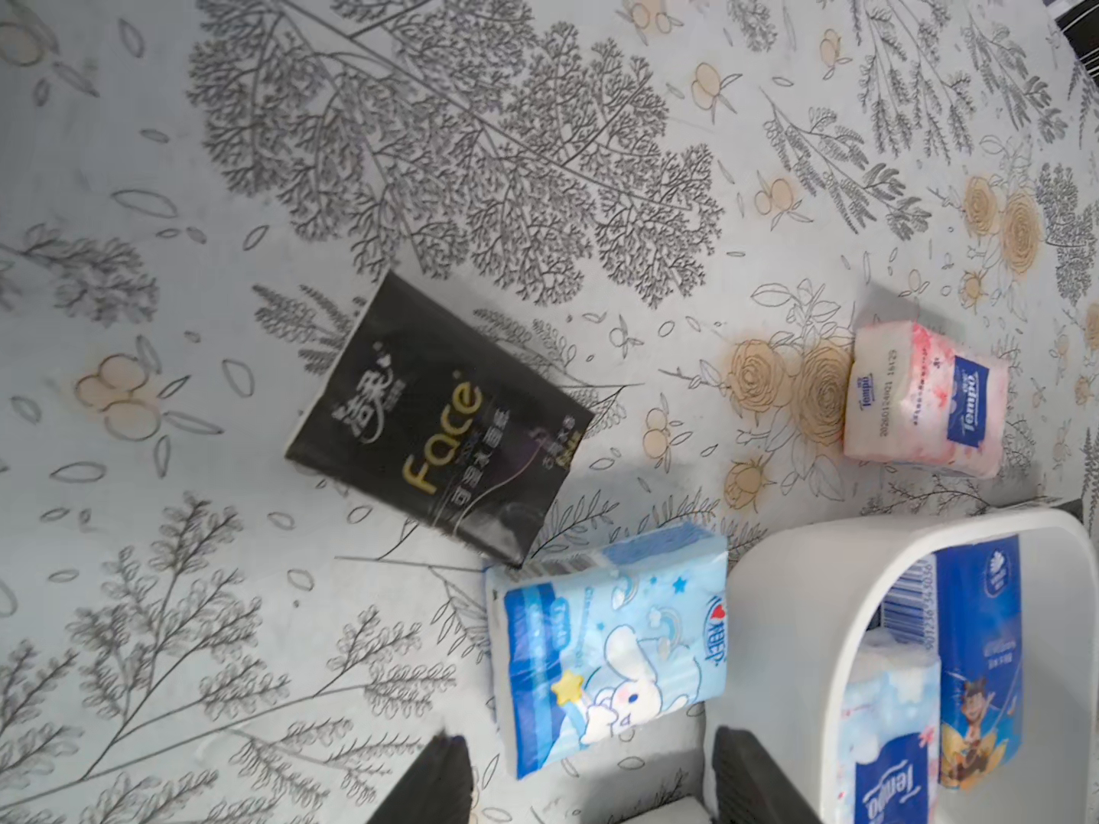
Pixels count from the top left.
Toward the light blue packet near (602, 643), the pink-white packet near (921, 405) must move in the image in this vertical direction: down.
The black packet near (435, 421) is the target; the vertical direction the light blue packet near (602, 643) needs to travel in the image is up.
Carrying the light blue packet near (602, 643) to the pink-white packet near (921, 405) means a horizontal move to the right in the frame.
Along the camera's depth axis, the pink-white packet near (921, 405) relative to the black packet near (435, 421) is farther.
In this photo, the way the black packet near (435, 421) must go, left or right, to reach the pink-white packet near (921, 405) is right.
